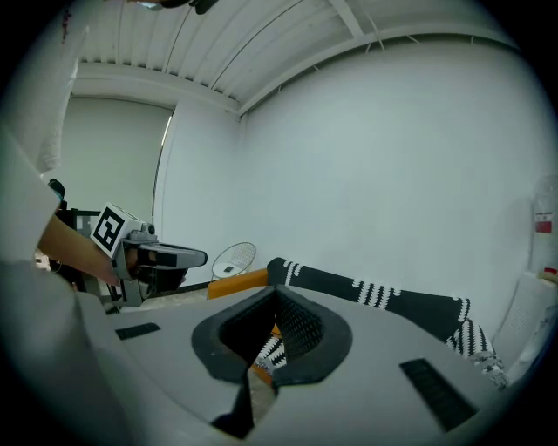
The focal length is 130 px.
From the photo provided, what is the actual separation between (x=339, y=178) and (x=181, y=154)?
1.711 m

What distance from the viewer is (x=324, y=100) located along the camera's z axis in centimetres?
92.8

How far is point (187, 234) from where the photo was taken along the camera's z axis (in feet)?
4.496

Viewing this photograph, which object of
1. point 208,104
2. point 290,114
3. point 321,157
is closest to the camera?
point 321,157

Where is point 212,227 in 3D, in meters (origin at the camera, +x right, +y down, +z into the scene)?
(-0.849, 0.102, 1.567)

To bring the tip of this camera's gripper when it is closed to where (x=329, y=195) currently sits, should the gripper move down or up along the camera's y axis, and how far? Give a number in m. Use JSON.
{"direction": "up", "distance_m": 0.229}

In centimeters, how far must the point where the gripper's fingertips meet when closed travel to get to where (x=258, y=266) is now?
139.4

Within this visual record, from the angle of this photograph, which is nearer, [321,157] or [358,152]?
[358,152]

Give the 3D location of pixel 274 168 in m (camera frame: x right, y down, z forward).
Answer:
(-0.055, -0.526, 1.307)

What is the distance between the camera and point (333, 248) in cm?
88.2

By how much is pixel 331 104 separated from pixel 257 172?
1034mm

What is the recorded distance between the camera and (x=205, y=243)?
150.9cm

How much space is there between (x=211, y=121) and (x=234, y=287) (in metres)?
2.051

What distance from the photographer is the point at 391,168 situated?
63.8cm

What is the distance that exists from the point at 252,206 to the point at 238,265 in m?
0.700

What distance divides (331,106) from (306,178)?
0.687 metres

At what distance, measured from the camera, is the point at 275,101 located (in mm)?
1368

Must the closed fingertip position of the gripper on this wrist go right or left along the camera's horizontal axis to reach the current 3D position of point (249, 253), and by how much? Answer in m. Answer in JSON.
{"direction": "left", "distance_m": 0.320}

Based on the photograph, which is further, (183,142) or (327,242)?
(183,142)

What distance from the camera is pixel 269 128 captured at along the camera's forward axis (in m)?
1.398

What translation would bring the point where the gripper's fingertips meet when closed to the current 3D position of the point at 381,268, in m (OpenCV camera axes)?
(0.623, 0.244, 0.553)

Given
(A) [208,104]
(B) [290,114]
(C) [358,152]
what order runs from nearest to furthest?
(C) [358,152] → (B) [290,114] → (A) [208,104]

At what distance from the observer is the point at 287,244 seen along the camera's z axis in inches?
45.48

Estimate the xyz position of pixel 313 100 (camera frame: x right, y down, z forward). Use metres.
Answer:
(0.327, -1.154, 1.005)

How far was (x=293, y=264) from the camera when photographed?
106.4 cm

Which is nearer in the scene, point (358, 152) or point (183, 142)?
point (358, 152)

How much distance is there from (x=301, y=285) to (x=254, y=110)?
2.368m
